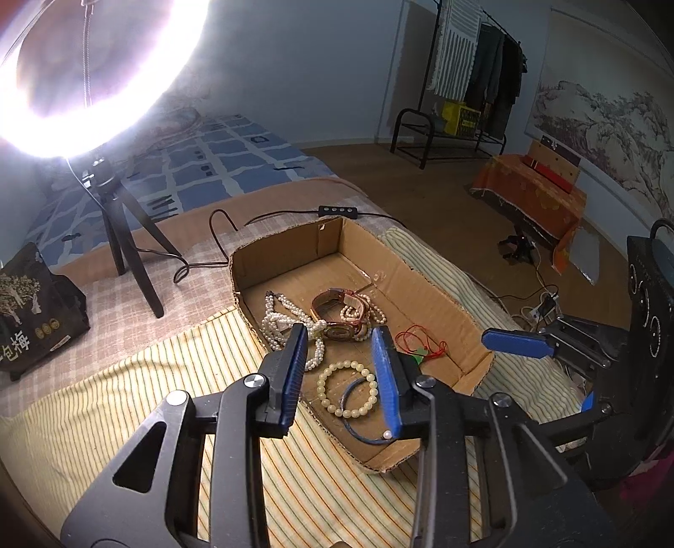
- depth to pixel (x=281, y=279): 32.6cm.
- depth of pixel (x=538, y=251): 111.7cm.
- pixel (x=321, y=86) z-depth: 143.4cm.
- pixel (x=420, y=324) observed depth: 29.3cm.
